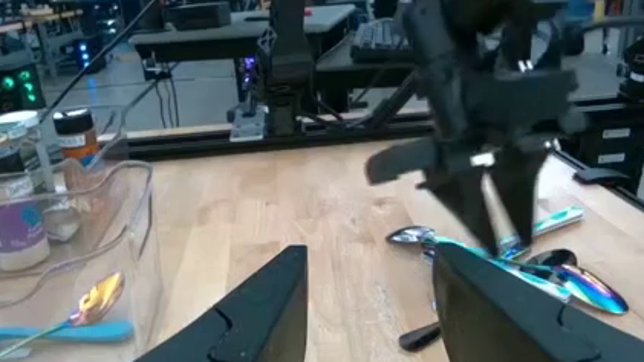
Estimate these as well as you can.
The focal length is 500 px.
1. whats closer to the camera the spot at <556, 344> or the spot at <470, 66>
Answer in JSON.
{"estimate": "spot at <556, 344>"}
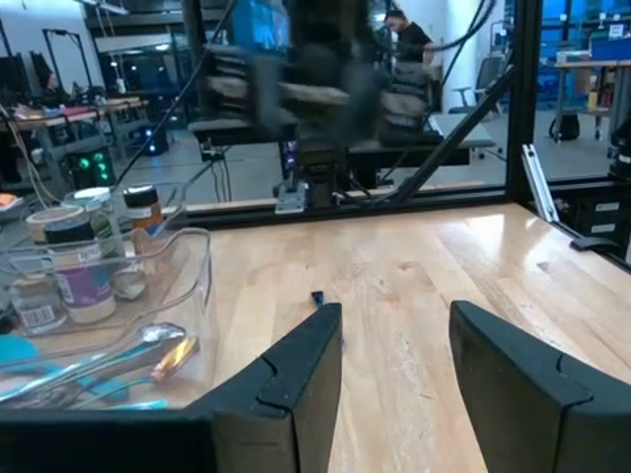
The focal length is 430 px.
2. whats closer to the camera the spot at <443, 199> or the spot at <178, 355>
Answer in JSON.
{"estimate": "spot at <178, 355>"}
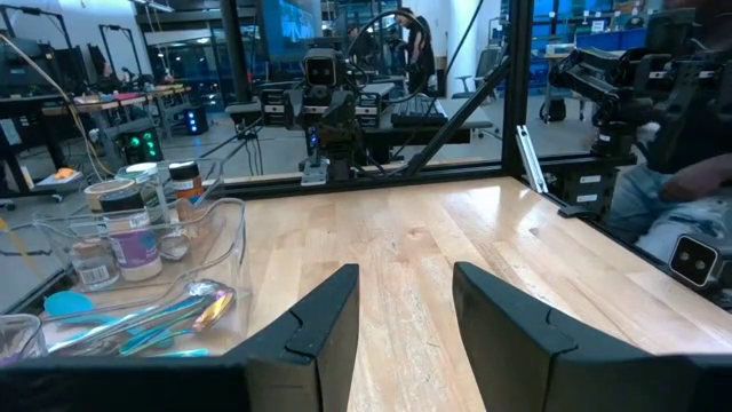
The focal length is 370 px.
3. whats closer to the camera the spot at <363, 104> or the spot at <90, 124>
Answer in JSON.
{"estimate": "spot at <363, 104>"}
